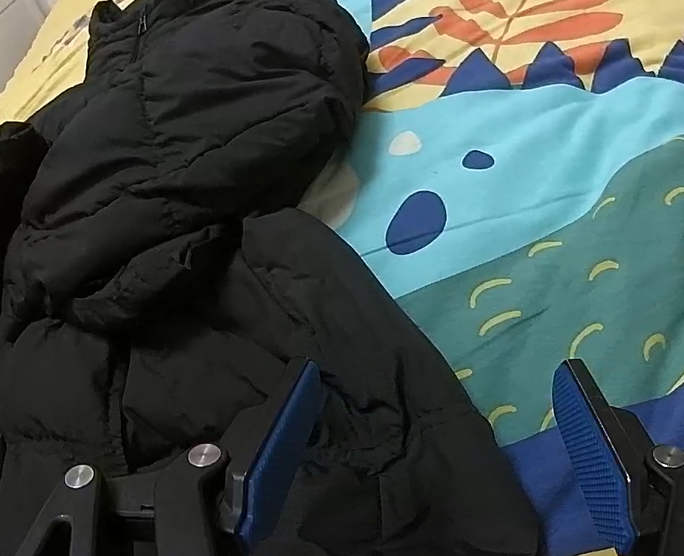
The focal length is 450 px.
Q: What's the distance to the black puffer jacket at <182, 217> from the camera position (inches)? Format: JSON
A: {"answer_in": 9.6}
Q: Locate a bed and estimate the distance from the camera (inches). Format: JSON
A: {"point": [683, 157], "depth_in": 8.0}
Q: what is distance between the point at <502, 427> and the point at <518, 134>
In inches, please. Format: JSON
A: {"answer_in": 7.1}
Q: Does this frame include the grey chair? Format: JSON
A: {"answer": false}
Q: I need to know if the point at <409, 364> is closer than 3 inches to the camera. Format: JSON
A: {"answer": false}
